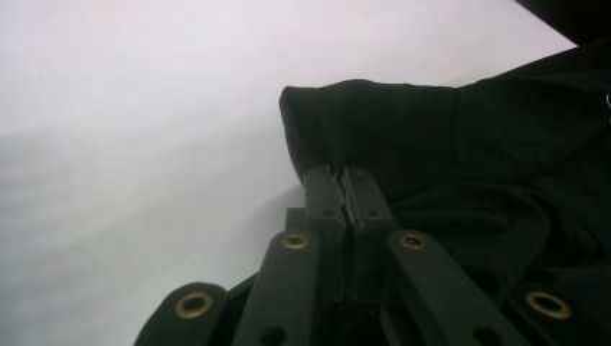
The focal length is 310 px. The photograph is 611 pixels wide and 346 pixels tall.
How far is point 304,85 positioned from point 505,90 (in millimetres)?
145

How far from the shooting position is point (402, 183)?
18.6cm

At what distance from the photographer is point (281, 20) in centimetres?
29.9

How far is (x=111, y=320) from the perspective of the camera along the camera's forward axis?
0.462 ft

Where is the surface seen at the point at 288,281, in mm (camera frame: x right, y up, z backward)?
(-3, -21, -60)

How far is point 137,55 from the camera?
0.763ft

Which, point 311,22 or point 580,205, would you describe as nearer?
point 580,205

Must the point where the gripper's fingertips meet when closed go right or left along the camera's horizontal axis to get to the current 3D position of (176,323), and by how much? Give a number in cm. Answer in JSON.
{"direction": "left", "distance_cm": 3.1}

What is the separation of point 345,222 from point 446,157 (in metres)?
0.134

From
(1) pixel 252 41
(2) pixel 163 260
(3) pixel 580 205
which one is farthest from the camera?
(1) pixel 252 41

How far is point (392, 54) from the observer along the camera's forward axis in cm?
31.5

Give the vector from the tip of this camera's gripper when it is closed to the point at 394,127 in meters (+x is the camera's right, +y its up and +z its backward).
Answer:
(0.041, 0.034, -0.067)

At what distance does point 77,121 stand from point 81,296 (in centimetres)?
10.7

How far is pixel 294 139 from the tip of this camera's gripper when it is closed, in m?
0.051

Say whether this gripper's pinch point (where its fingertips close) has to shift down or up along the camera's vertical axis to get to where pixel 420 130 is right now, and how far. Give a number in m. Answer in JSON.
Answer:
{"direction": "up", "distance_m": 0.033}

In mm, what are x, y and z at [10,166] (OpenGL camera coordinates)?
(-159, 4, -167)

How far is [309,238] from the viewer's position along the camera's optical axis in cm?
7.4

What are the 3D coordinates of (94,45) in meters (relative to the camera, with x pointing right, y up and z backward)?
(-0.155, 0.094, -0.228)

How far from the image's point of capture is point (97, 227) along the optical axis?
16.1 centimetres

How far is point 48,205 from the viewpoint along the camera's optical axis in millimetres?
161

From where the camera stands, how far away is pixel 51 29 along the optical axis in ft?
0.742

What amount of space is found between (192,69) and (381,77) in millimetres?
164

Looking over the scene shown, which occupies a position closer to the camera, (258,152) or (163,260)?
(163,260)

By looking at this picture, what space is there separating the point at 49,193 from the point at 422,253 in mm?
188

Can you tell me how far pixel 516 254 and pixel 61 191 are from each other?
0.829 ft

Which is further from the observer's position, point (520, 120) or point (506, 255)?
point (520, 120)

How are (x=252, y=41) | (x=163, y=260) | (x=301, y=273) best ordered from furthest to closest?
(x=252, y=41) → (x=163, y=260) → (x=301, y=273)
